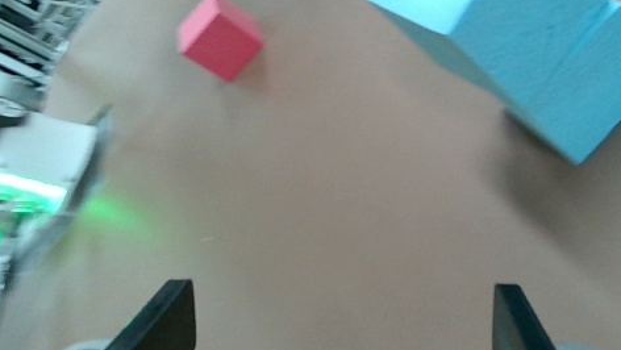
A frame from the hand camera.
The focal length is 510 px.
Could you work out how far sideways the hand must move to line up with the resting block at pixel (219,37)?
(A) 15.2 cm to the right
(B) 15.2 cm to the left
(B) 15.2 cm to the left
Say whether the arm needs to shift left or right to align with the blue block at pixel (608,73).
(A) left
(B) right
(B) right
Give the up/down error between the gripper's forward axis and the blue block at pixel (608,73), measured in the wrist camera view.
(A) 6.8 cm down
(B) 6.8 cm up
(B) 6.8 cm up
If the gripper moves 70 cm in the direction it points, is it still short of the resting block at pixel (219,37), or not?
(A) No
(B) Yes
(A) No
